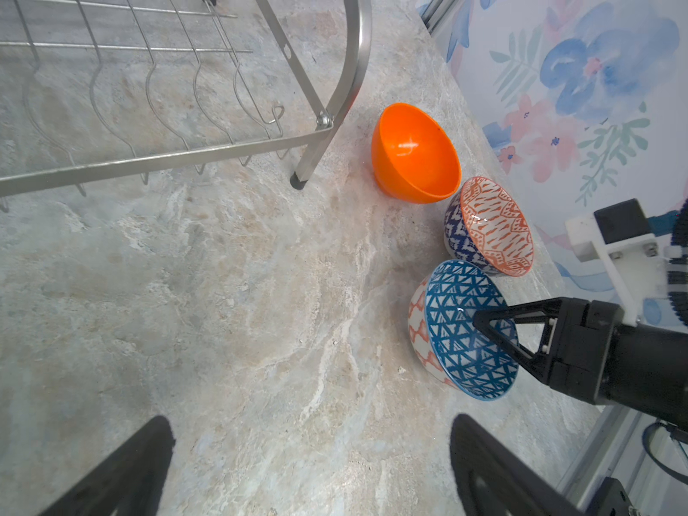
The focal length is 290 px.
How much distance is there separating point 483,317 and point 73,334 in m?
0.331

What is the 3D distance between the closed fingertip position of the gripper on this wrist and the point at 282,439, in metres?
0.140

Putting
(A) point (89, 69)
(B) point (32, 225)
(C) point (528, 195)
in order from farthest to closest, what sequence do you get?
1. (C) point (528, 195)
2. (A) point (89, 69)
3. (B) point (32, 225)

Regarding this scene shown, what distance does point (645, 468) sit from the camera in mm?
429

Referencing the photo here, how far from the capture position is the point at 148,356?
18.0 centimetres

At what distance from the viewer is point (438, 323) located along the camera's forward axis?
0.298 metres

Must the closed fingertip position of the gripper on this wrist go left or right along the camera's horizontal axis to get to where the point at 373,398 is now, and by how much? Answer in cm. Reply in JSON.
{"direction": "right", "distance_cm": 3.5}

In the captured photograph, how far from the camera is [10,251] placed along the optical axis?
16.0 cm

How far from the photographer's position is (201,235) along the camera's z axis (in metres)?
0.227

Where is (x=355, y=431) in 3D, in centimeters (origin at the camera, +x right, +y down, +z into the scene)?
(0.9, 13.5, 24.0)

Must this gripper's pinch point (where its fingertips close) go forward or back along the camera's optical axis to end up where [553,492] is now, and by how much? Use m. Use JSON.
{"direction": "back", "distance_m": 0.026}

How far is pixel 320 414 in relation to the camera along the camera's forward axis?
0.229 meters

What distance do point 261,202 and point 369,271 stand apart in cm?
12.7

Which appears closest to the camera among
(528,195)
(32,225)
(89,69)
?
(32,225)

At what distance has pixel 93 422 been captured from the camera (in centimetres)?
15.6

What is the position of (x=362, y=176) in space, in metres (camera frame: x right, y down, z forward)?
(0.020, -0.090, 0.348)

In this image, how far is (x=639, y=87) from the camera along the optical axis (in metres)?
0.459

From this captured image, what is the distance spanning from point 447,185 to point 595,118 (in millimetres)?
339

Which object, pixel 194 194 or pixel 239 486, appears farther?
pixel 194 194

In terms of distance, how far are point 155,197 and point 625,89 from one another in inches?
25.01

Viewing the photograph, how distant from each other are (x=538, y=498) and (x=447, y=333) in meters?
0.243

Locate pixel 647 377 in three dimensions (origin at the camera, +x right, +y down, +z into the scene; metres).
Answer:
(0.196, 0.073, 0.211)

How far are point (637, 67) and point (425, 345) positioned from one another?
506 mm

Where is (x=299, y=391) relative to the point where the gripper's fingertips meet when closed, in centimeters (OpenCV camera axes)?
(-2.6, 4.8, 13.2)

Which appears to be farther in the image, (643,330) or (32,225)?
(643,330)

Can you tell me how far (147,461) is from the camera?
7.2 cm

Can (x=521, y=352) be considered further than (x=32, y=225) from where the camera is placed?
Yes
